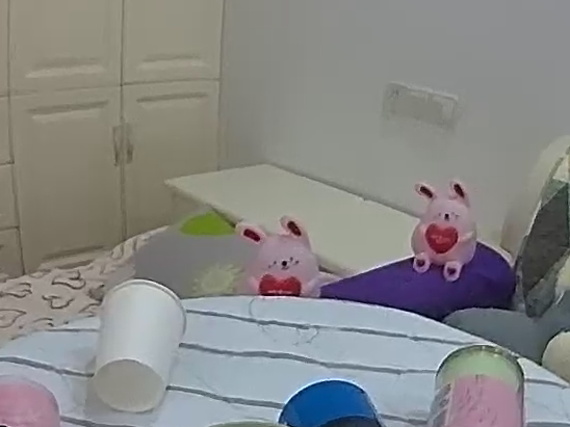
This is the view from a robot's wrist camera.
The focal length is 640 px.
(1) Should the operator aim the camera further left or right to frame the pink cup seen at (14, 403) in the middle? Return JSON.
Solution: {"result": "left"}
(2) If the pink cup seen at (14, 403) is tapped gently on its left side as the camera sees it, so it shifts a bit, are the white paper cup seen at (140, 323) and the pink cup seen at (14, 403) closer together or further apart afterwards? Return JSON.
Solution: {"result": "closer together"}
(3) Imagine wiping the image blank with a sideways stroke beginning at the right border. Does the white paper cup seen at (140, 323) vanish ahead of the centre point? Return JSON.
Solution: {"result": "no"}
